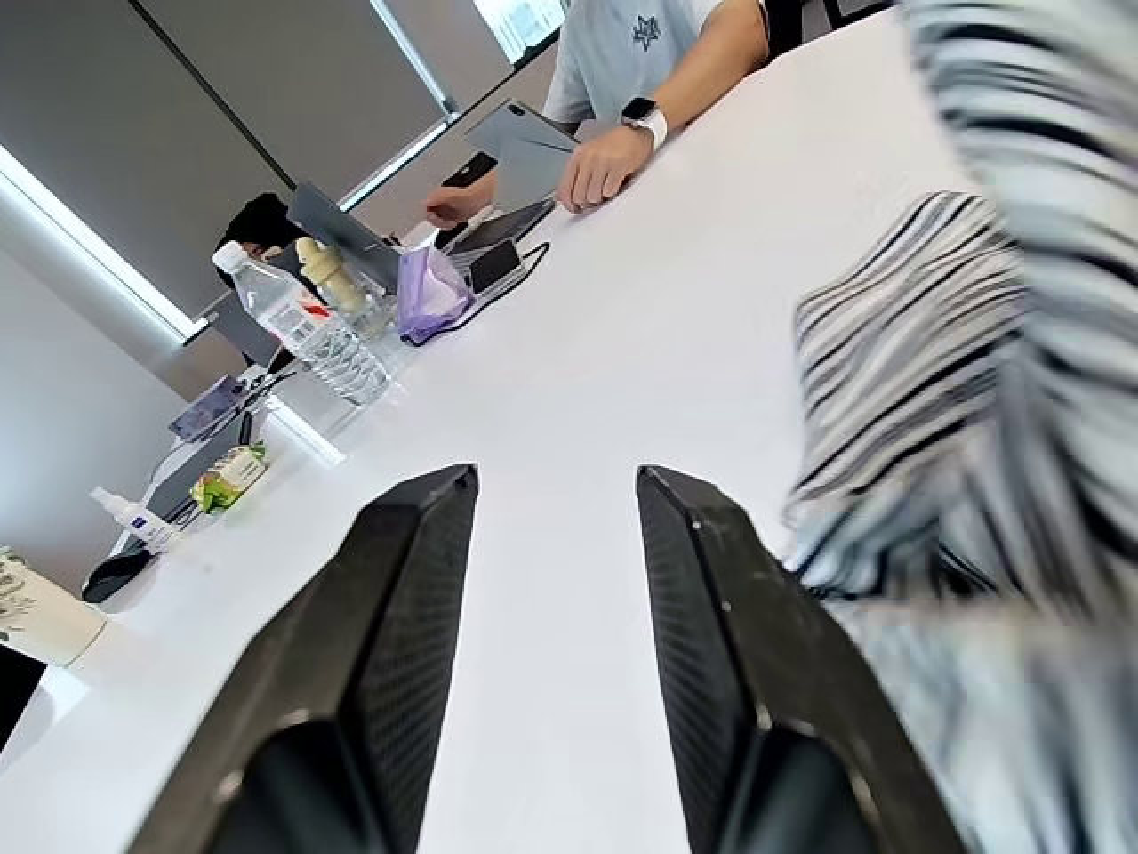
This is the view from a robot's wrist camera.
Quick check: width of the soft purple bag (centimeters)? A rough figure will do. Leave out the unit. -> 10
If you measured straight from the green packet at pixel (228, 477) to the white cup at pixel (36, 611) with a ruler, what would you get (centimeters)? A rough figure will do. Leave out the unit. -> 23
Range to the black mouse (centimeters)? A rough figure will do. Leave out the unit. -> 72
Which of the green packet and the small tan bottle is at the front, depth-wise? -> green packet
